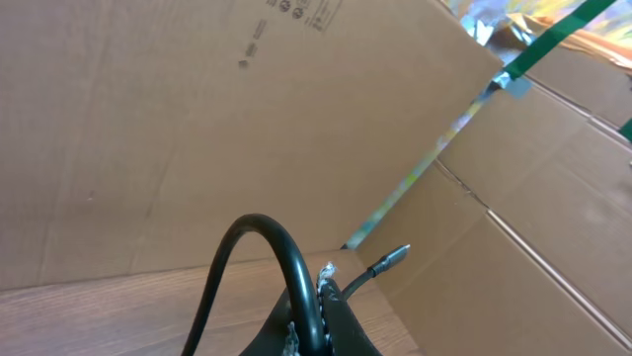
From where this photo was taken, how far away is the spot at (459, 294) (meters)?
Estimated at 0.893 meters.
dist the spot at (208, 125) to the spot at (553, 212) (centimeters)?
Roughly 78.2 centimeters.
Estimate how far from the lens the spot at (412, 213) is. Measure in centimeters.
Maybe 102.0 centimeters.
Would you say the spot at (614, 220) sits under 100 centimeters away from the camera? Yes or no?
yes
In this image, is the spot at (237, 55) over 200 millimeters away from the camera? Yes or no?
yes
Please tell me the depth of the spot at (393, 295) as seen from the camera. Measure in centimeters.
It's roughly 105.6 centimeters from the lens.
